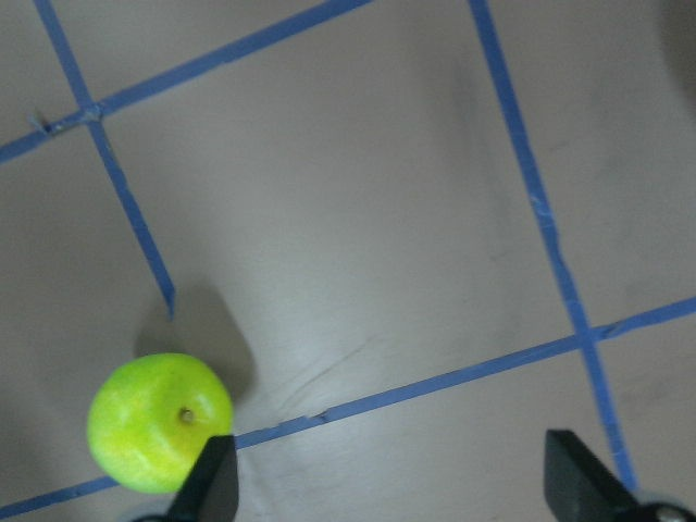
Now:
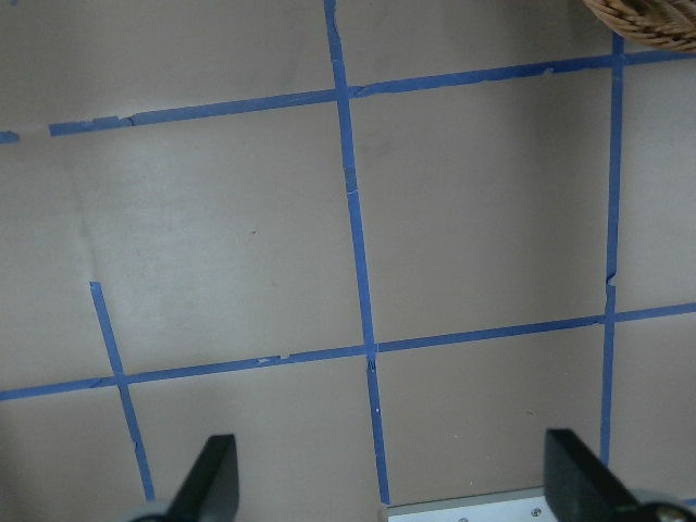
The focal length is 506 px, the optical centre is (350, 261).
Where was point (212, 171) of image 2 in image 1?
[429, 458]
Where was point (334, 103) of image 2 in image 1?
[577, 352]
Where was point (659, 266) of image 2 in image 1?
out of view
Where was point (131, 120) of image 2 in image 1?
[322, 417]
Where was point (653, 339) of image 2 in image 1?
out of view
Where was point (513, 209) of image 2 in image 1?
out of view
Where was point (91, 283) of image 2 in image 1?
out of view
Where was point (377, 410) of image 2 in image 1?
out of view
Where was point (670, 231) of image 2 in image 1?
out of view
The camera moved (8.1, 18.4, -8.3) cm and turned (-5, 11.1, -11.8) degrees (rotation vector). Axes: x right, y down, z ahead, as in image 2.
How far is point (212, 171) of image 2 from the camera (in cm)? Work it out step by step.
Same point in image 1: (429, 458)
Lens distortion: small
Without the rotation = (429, 458) rotated by (5, -11.1, 11.8) degrees = (294, 410)
Disparity in y = 410 − 171 = 239 px
Pixels from centre = 410 − 261 = 149 px
Depth = (focal length × move down − pixels from centre × move ahead) / disparity = (506 × 18.4 − 149 × (-8.3)) / 239 = (9310.4 − (-1236.7)) / 239 = 10547.1 / 239 = 44.1 cm
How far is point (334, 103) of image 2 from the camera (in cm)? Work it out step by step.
Same point in image 1: (577, 352)
Lens distortion: small
Without the rotation = (577, 352) rotated by (5, -11.1, 11.8) degrees = (449, 335)
Disparity in y = 335 − 103 = 232 px
Pixels from centre = 335 − 261 = 74 px
Depth = (focal length × move down − pixels from centre × move ahead) / disparity = (506 × 18.4 − 74 × (-8.3)) / 232 = (9310.4 − (-614.2)) / 232 = 9924.6 / 232 = 42.8 cm
